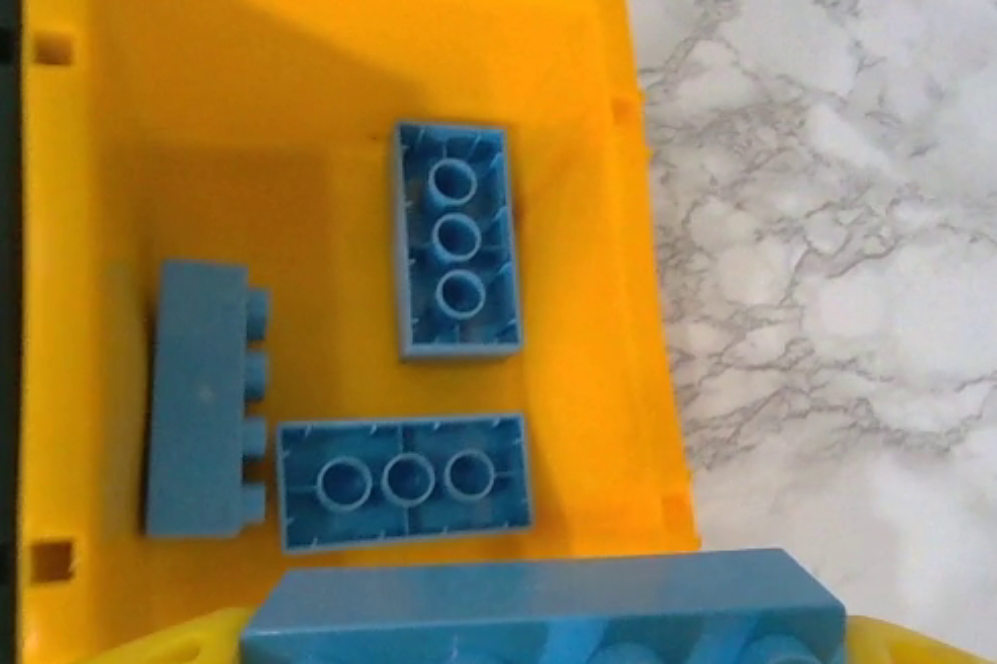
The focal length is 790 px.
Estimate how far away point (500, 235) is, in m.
0.22
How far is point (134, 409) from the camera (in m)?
0.16
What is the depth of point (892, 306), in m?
0.29
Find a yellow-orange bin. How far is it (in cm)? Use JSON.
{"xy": [219, 81], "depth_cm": 19.1}
